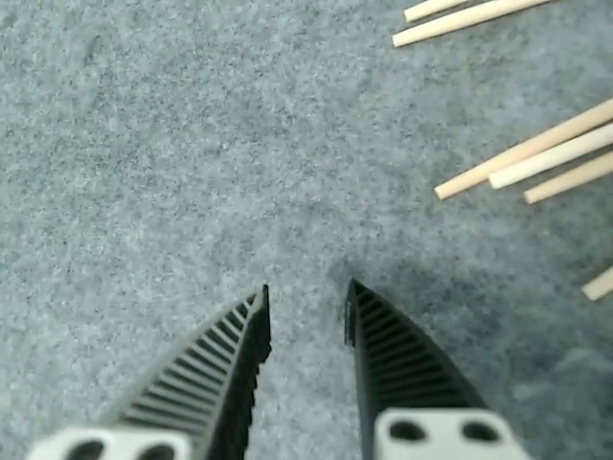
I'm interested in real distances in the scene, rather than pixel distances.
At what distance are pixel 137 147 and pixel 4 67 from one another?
0.106 metres

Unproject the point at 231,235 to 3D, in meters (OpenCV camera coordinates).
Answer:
(-0.028, 0.001, 0.164)

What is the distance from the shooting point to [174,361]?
0.316 feet

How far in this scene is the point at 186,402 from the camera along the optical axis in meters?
0.083

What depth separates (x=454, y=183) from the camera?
0.140m

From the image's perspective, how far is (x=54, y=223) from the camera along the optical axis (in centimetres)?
19.2

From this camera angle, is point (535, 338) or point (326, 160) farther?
point (326, 160)

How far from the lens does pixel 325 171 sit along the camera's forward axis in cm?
15.7

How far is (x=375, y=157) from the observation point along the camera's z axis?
0.501ft

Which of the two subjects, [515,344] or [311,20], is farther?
[311,20]

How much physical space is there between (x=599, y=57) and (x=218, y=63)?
13.8 centimetres

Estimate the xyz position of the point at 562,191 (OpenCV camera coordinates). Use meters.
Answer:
(0.078, -0.012, 0.132)

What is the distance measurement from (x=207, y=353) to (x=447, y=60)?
12.5cm

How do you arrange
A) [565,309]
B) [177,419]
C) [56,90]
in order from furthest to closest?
[56,90] → [565,309] → [177,419]

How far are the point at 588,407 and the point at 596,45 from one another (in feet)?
0.364

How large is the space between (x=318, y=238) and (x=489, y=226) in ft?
0.184

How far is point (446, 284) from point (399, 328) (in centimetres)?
3.8

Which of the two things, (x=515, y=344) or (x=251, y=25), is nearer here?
(x=515, y=344)

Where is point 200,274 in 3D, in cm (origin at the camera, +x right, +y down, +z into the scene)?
(-4.0, 1.6, 16.4)

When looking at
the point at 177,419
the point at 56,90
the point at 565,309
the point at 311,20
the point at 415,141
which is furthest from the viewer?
the point at 56,90

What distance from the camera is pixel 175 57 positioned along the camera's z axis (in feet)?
0.624

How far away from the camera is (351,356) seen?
140 millimetres

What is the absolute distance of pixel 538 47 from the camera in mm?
143
